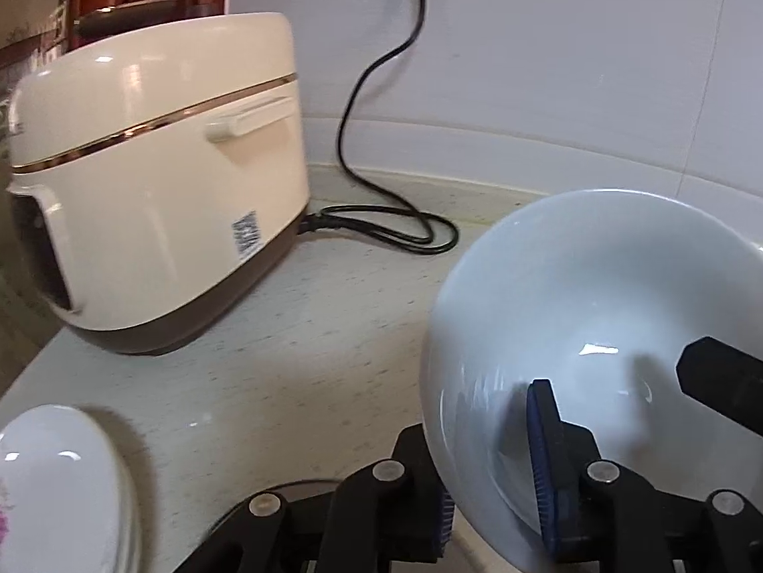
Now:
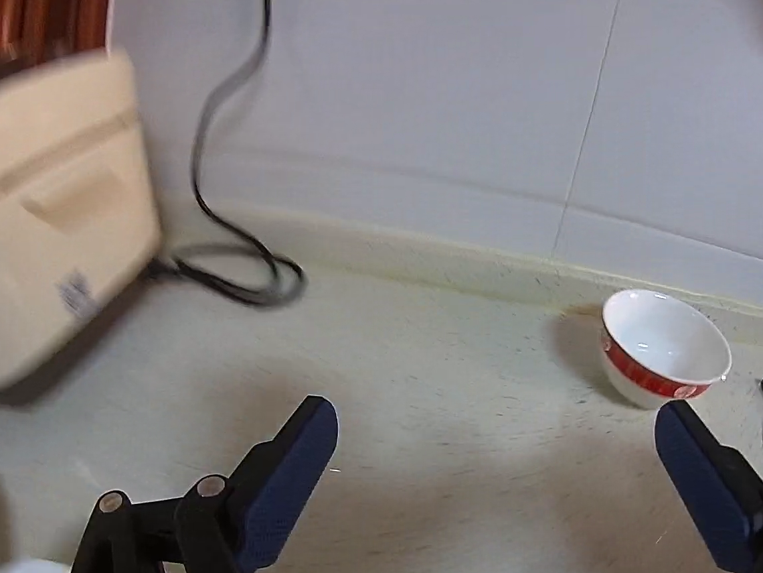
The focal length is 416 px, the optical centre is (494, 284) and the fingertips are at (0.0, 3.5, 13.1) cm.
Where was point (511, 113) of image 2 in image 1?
[639, 94]
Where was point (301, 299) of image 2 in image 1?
[457, 247]
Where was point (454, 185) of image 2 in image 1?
[592, 153]
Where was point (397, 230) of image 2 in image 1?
[539, 190]
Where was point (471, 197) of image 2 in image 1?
[606, 163]
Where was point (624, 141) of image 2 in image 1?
[728, 121]
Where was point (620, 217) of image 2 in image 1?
[726, 183]
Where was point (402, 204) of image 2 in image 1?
[546, 167]
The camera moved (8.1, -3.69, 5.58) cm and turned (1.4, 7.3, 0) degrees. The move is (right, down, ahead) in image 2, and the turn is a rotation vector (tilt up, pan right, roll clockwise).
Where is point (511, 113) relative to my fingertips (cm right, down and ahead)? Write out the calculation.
In image 1: (639, 94)
Lens distortion: too large to triangulate
Depth: about 31.3 cm
Right of the camera: about 1.4 cm
Down from the camera: about -13.6 cm
Offset = (right, down, depth) - fingertips = (1.4, -13.6, 31.3) - (0.0, 3.5, 13.1) = (1.4, -17.1, 18.2) cm
Between the fingers? no
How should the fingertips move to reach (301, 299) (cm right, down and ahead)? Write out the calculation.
In image 1: (457, 247)
Lens distortion: too large to triangulate
Depth: about 32.4 cm
Right of the camera: about -16.2 cm
Down from the camera: about 1.3 cm
Offset = (right, down, depth) - fingertips = (-16.2, 1.3, 32.4) - (0.0, 3.5, 13.1) = (-16.2, -2.2, 19.3) cm
Between the fingers? no
